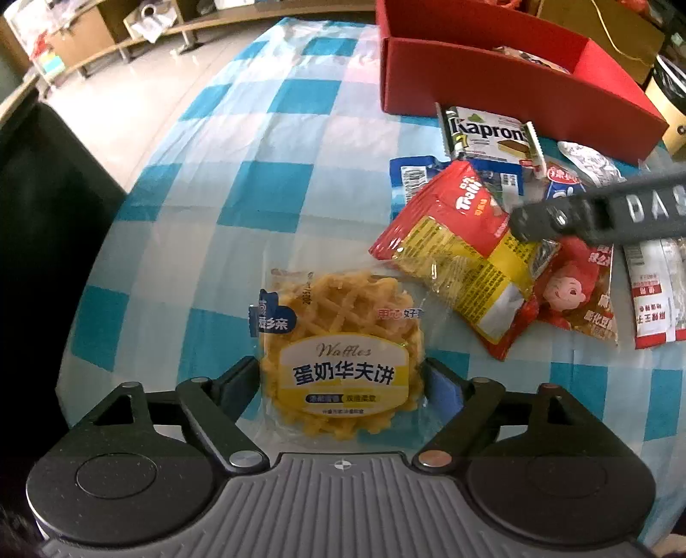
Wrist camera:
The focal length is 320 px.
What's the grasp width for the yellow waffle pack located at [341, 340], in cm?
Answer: 6.7
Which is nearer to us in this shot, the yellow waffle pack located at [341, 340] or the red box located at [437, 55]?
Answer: yellow waffle pack
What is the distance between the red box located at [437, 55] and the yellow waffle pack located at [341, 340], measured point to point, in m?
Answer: 0.197
